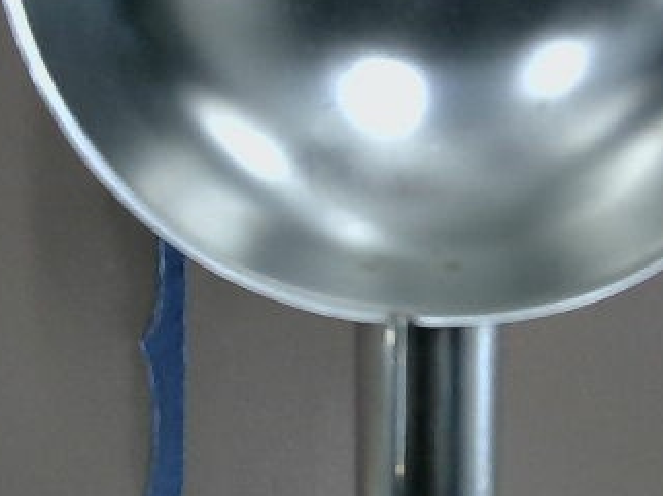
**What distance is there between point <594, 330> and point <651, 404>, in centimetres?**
Roughly 2.5 centimetres

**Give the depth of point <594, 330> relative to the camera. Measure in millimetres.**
Roughly 219 millimetres

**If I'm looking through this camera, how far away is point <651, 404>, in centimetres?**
Roughly 22.7 centimetres

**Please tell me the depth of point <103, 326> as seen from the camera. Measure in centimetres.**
Roughly 20.8 centimetres

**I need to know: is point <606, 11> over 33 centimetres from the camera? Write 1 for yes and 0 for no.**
0

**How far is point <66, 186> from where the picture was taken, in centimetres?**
Roughly 19.9 centimetres

